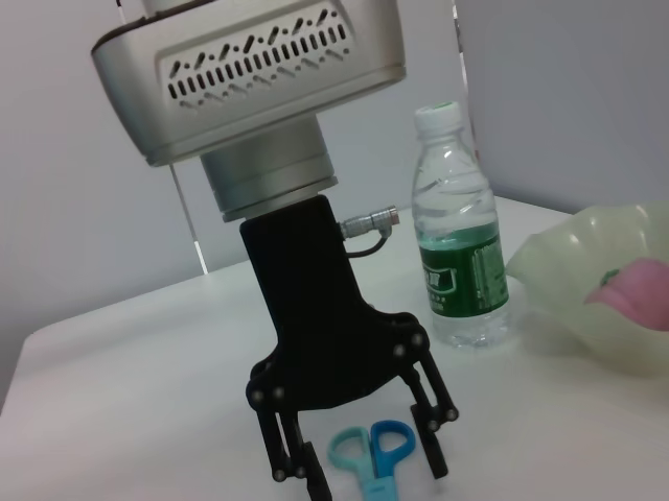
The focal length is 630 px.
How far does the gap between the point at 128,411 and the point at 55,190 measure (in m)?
0.349

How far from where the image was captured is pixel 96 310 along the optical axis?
0.756 metres

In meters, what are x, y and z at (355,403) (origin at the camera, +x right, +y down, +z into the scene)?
(0.010, 0.105, 0.438)

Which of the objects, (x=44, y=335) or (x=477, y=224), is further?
(x=44, y=335)

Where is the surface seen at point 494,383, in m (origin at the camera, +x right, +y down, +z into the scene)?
(0.102, 0.088, 0.423)

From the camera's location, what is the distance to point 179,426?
46.3 centimetres

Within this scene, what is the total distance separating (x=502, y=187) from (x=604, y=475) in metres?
0.573

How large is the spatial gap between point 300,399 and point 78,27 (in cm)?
59.4

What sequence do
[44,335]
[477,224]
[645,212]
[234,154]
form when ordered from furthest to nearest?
[44,335]
[645,212]
[477,224]
[234,154]

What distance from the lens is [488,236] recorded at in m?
0.442

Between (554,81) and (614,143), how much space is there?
0.340 feet

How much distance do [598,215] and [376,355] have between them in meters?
0.315

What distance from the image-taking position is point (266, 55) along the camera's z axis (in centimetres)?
21.9

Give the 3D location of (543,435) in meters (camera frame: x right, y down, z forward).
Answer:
(0.115, 0.105, 0.362)

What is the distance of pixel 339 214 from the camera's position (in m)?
0.858

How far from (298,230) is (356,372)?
0.067 meters

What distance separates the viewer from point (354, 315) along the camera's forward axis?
0.891 feet

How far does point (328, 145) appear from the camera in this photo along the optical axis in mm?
827

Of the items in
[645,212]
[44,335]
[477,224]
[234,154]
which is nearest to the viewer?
[234,154]

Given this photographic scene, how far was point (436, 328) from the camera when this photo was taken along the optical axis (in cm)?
49.0

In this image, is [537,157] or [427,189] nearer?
[427,189]

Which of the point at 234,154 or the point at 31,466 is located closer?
the point at 234,154

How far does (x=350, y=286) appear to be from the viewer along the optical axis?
0.886ft
